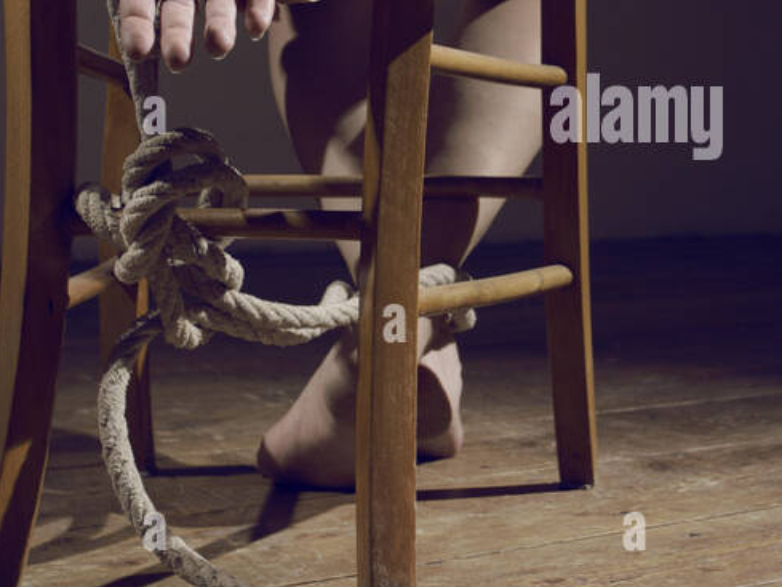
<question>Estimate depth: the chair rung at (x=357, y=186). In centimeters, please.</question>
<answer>176 centimeters</answer>
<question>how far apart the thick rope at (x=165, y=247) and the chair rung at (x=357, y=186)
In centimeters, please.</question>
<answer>20 centimeters</answer>
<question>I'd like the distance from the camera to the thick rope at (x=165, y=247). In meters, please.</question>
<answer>1.59 meters</answer>
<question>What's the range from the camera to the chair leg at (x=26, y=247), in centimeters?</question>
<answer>164 centimeters</answer>
